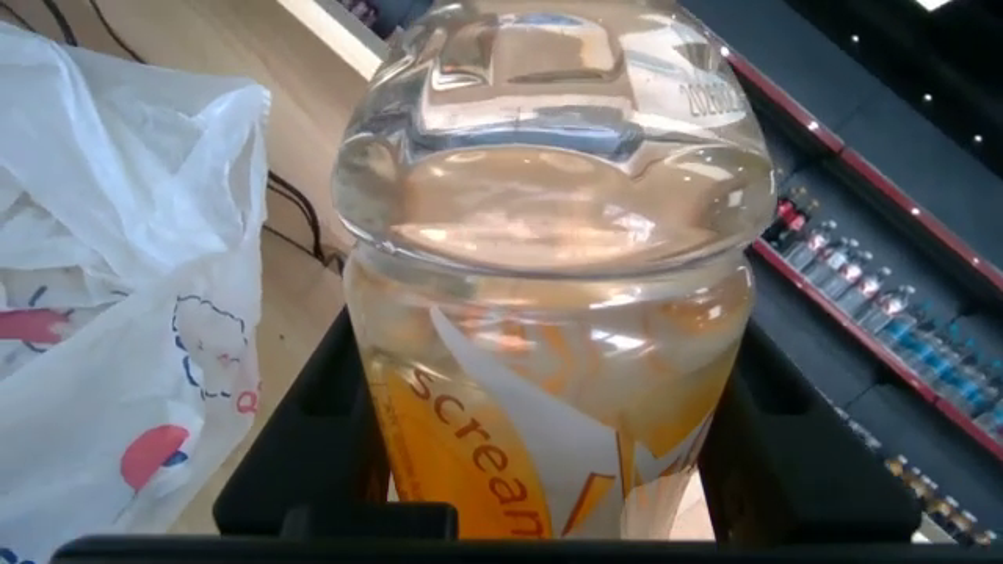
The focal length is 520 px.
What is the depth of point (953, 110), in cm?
164.4
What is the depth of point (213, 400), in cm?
20.1
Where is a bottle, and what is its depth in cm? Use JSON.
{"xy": [854, 298], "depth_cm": 165.9}
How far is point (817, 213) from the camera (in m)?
1.708
